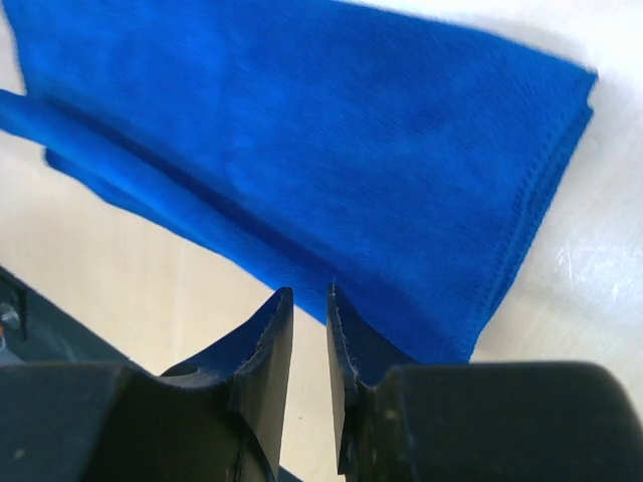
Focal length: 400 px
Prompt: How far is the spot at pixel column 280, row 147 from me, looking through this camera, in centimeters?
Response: about 19.7 cm

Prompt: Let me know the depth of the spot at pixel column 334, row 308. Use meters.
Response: about 0.116 m

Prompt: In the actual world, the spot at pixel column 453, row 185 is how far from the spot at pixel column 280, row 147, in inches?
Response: about 3.4 in

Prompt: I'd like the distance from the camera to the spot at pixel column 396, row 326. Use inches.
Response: about 8.0 in

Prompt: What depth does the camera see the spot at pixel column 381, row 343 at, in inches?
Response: about 3.6 in

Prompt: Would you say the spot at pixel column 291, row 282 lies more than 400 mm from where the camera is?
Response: no

